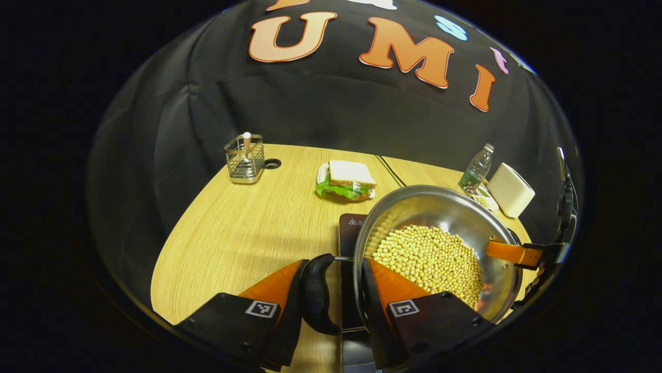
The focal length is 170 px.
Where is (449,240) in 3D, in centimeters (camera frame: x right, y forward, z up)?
(19.8, 21.2, -10.1)

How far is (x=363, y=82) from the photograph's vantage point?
0.459 metres

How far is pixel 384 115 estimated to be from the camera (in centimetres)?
55.7

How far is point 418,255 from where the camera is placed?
7.28 inches

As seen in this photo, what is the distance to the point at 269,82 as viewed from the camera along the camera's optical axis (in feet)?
1.422

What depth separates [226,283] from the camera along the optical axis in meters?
0.167

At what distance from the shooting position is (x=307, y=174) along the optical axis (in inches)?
17.14

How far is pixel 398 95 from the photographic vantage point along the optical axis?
19.41 inches

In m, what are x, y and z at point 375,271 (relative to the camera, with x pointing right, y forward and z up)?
(0.036, 0.114, -0.076)

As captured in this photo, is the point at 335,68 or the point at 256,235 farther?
the point at 335,68

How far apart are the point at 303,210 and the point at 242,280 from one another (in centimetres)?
19.2

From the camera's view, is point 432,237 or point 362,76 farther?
point 362,76

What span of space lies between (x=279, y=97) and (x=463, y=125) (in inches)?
32.20

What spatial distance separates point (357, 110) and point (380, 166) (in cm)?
25.0

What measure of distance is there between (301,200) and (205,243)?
0.730 ft

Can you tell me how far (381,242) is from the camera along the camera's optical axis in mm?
203

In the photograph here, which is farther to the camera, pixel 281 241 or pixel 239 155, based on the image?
pixel 239 155

